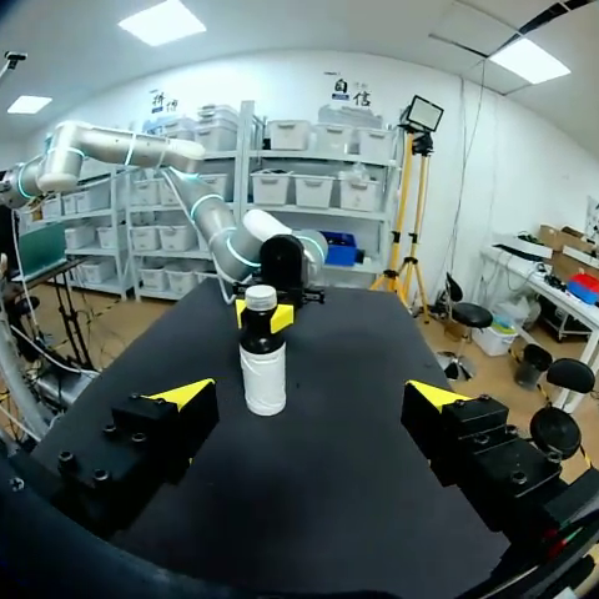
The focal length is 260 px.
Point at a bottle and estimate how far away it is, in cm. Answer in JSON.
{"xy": [261, 346], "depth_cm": 32.9}
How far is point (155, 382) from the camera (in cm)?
39.8
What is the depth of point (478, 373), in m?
1.638
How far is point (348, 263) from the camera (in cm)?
200.2
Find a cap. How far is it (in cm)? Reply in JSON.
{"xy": [261, 296], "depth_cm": 31.9}
